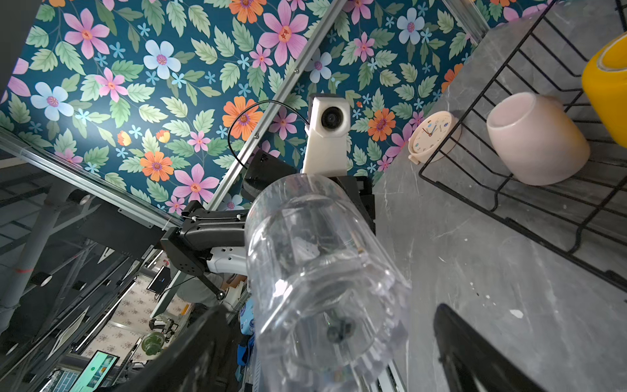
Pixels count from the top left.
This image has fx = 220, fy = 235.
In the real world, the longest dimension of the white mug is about 12cm.
